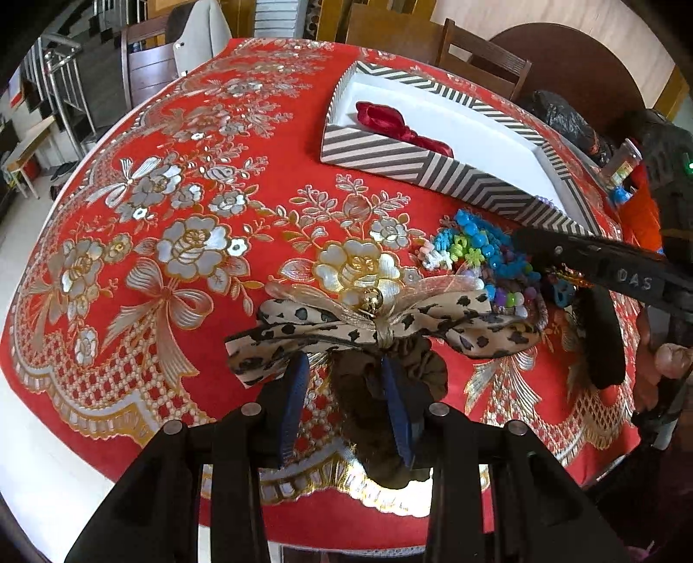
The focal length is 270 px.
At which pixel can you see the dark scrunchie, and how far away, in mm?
(359,404), 111 mm

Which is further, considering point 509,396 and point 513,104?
point 513,104

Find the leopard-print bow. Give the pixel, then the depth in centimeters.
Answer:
[381, 325], 12.4 centimeters

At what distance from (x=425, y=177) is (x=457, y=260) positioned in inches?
2.94

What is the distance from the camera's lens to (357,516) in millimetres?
96

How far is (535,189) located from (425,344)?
0.288 m

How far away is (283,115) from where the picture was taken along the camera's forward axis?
22.9 cm

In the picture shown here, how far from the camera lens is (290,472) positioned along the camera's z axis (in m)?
0.103

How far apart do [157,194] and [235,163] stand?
0.069 metres

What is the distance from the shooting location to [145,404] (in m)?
0.100

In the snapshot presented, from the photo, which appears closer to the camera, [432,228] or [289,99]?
[432,228]

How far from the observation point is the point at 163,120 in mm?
207

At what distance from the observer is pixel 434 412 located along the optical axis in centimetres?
7.3

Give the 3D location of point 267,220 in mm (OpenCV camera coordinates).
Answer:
(-52, -46, 163)

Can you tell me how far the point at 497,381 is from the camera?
0.465ft

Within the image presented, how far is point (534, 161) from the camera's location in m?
0.306

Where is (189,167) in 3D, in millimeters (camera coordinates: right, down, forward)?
(-131, -102, 176)

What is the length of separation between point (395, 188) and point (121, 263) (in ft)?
0.694

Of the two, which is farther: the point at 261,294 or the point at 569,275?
the point at 569,275
